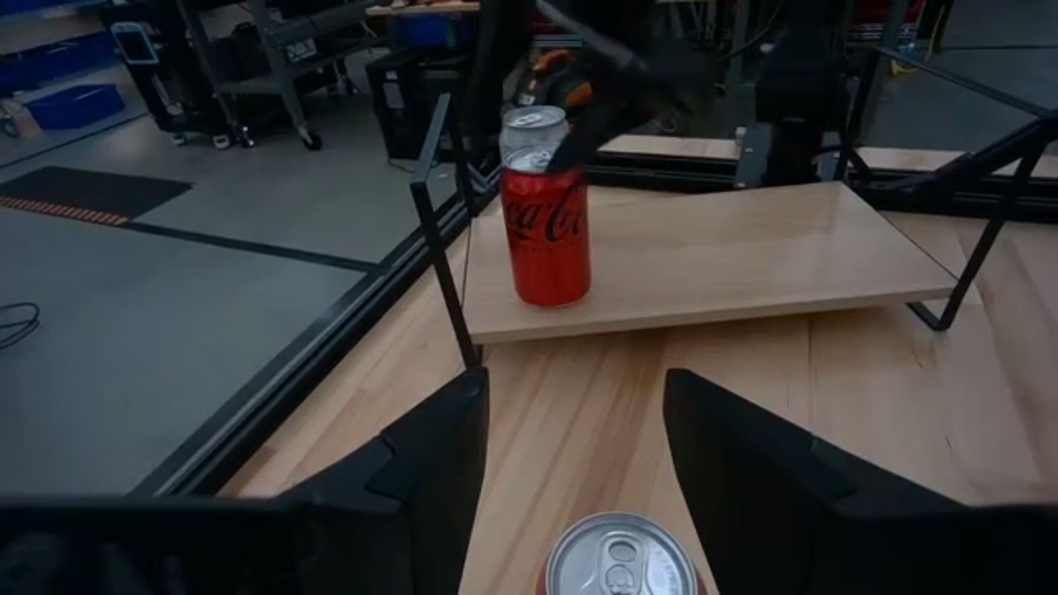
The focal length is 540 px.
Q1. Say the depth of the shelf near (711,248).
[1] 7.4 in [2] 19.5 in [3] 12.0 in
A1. [2] 19.5 in

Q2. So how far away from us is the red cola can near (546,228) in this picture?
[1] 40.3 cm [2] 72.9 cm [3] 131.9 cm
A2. [1] 40.3 cm

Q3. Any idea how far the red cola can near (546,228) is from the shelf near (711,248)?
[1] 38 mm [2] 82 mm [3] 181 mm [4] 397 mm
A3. [3] 181 mm

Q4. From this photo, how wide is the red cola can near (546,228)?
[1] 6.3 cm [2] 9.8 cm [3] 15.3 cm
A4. [1] 6.3 cm

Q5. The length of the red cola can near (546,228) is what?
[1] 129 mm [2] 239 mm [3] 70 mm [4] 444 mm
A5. [1] 129 mm

